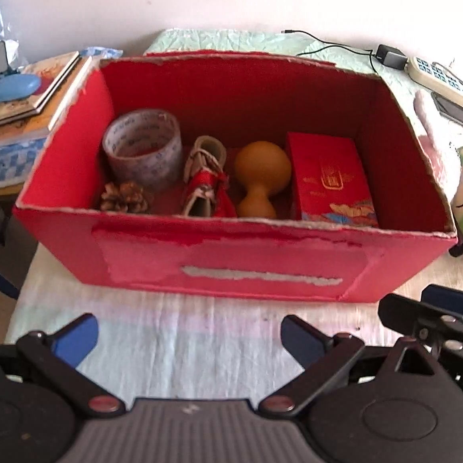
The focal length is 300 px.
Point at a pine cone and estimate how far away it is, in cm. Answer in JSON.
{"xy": [129, 196], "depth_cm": 26.9}
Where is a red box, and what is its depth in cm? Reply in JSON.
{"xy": [240, 99], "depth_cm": 28.2}
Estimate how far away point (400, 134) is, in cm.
20.2
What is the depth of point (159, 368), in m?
0.24
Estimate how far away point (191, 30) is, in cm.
54.8
